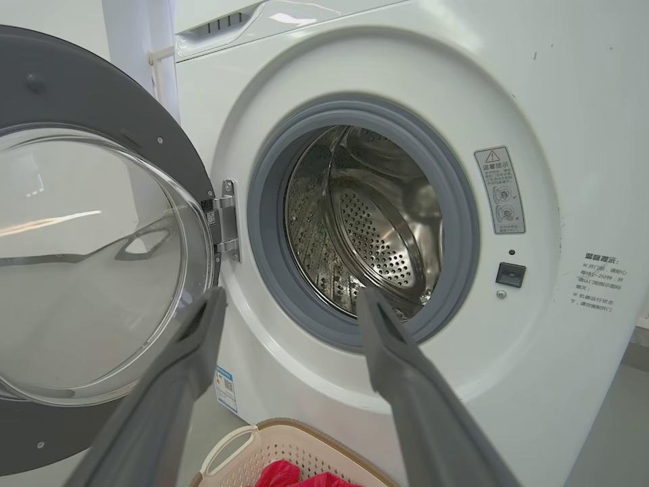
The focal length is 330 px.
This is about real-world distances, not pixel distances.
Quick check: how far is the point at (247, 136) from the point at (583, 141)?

0.38 m

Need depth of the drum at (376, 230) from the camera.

0.79 m

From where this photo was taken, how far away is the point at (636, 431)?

0.74 m

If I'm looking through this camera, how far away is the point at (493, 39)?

0.28 m

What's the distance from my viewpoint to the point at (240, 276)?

0.57 m

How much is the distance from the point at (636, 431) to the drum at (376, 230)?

0.68 m

